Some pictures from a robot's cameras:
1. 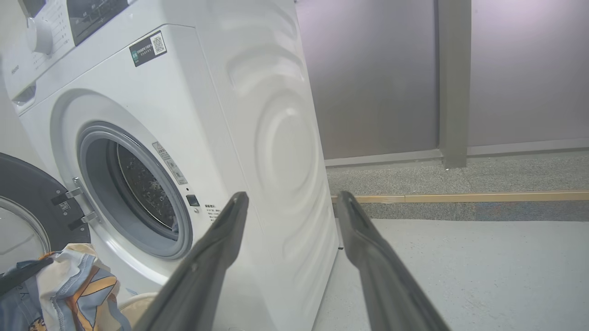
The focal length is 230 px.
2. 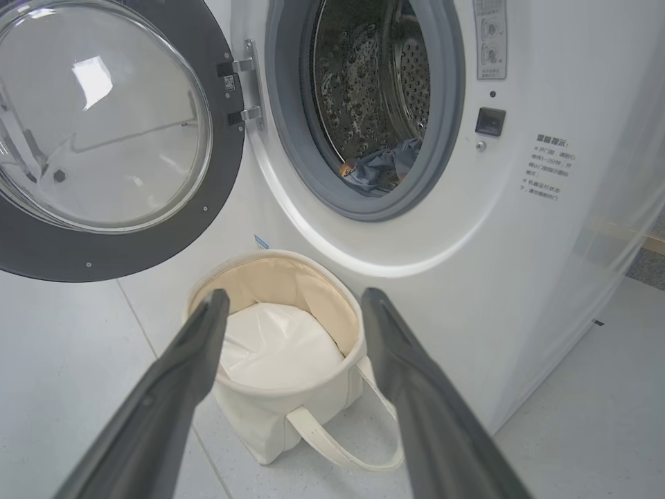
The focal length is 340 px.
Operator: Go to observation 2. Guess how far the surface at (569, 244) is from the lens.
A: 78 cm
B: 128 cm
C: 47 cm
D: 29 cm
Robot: D: 29 cm
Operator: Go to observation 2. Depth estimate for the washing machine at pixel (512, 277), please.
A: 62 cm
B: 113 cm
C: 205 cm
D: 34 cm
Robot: D: 34 cm
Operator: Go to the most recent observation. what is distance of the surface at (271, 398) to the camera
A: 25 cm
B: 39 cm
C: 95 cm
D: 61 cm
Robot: B: 39 cm
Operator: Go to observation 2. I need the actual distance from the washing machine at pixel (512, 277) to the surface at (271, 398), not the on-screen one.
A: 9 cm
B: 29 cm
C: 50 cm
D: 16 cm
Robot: B: 29 cm
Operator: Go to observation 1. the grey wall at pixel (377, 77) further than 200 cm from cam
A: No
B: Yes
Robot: A: No
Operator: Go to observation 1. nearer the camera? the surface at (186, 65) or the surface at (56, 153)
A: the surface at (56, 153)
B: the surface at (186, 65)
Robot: B: the surface at (186, 65)
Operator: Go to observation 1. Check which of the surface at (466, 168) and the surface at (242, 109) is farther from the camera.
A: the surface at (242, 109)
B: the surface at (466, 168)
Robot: B: the surface at (466, 168)
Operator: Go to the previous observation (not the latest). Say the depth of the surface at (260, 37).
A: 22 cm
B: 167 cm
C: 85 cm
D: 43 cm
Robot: D: 43 cm
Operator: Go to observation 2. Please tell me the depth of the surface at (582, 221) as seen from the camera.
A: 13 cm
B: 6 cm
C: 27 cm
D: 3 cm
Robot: C: 27 cm
